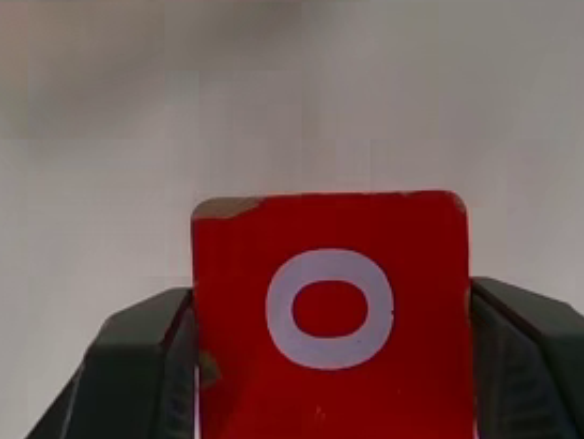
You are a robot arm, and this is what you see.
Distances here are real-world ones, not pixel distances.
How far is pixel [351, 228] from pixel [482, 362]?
2.1 centimetres
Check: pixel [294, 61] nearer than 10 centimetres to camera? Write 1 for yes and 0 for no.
0
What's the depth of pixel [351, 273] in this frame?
9.6 centimetres
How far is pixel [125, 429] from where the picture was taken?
6.8 centimetres
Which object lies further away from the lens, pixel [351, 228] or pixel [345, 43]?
Pixel [345, 43]
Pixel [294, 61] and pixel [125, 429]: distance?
7.6 centimetres
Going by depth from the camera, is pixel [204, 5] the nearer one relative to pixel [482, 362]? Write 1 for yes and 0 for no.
0
